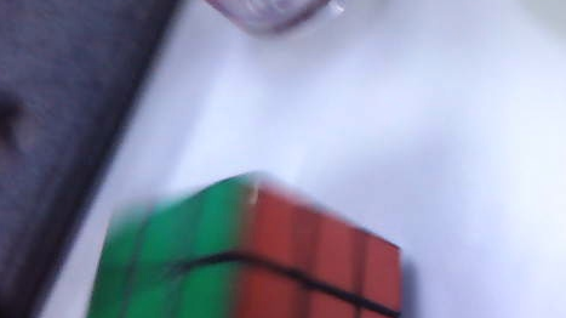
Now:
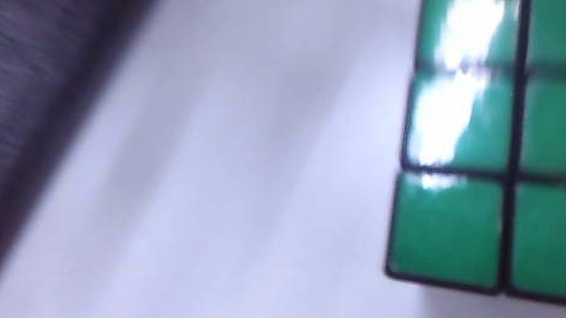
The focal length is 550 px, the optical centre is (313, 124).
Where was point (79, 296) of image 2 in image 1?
out of view
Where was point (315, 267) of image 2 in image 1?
out of view
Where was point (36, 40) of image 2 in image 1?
out of view
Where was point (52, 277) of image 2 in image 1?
out of view
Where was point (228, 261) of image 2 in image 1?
out of view
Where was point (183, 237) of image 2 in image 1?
out of view
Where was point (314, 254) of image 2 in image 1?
out of view
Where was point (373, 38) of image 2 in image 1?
hidden
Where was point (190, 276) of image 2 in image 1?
out of view
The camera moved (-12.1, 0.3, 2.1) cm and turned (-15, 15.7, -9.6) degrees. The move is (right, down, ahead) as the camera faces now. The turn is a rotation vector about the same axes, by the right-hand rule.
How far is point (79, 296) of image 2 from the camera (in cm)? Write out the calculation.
Same point in image 1: out of view, so can't triangulate
Depth by eye ≈ 17.8 cm
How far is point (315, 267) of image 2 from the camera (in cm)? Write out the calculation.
Same point in image 1: out of view, so can't triangulate
Depth by eye ≈ 16.0 cm
